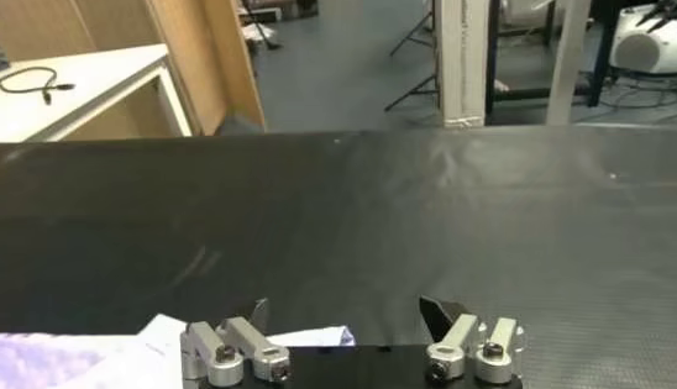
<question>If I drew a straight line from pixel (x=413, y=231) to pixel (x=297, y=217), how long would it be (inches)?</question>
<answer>4.5</answer>
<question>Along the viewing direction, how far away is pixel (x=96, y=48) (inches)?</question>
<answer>81.1</answer>
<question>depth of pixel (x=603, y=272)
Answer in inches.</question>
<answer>11.6</answer>
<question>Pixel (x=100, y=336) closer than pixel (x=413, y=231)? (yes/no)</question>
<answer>yes</answer>
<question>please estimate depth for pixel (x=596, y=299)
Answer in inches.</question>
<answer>11.0</answer>
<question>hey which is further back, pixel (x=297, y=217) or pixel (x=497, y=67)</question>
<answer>pixel (x=497, y=67)</answer>
